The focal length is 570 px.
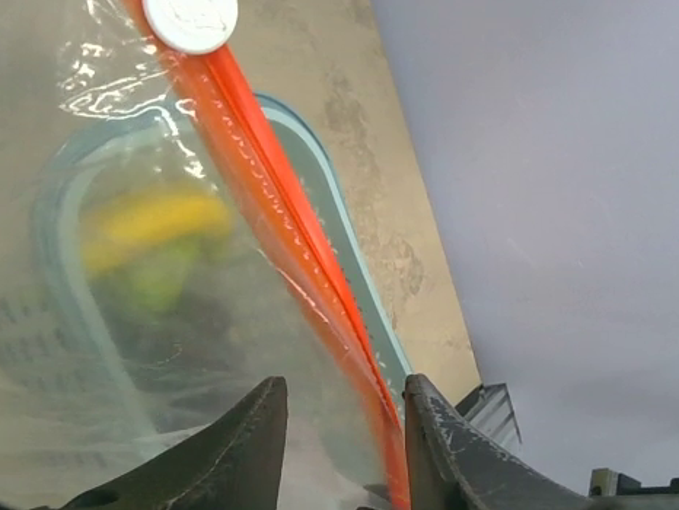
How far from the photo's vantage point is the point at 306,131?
363 mm

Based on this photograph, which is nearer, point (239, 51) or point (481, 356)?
point (239, 51)

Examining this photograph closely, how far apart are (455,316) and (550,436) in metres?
0.236

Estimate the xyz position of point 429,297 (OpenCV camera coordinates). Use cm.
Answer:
(12.2, 5.9, 76.3)

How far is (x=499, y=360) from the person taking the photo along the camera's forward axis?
84.9cm

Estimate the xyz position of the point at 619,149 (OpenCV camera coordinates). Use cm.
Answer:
(35.5, -13.4, 70.1)

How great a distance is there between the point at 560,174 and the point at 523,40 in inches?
7.22

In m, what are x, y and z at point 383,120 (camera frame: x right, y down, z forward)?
(0.061, -0.182, 0.780)

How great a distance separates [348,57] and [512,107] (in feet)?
0.759

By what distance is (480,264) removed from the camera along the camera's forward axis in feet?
2.758

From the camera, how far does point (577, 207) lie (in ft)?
2.436

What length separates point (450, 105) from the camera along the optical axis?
82.8cm

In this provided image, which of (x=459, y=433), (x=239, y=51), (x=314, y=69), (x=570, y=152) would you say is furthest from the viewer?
(x=570, y=152)

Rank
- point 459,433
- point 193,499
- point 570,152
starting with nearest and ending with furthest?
1. point 193,499
2. point 459,433
3. point 570,152

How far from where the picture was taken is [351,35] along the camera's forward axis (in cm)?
76.6

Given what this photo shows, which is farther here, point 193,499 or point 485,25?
point 485,25

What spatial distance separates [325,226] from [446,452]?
0.304 meters

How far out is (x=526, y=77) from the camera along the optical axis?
0.757 metres

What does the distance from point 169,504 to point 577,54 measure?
0.778 metres

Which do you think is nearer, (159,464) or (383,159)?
(159,464)

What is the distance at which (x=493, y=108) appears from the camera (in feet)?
2.595

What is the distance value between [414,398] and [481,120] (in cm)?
74.1

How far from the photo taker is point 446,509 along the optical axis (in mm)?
72
